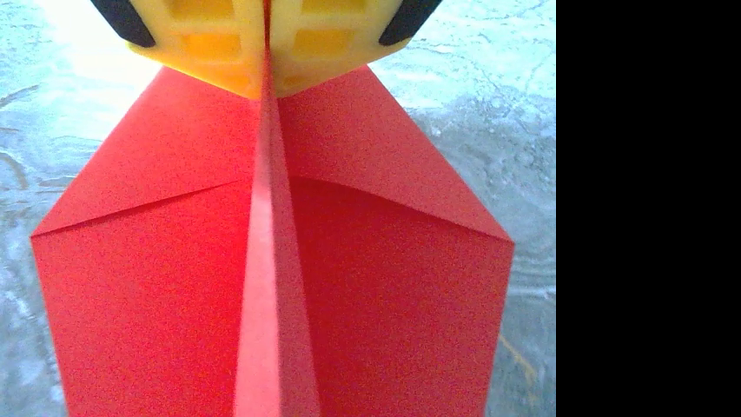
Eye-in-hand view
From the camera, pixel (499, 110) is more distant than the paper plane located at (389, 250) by 1 inch.
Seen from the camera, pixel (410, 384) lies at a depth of 3 inches.
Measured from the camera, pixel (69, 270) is 3 inches away.
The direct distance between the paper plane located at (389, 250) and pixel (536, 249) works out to 2 inches.
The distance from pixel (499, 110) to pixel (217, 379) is 4 inches.
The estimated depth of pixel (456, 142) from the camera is 4 inches.
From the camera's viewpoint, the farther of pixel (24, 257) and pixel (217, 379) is pixel (24, 257).
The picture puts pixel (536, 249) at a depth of 3 inches.
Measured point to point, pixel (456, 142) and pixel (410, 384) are 3 inches apart.
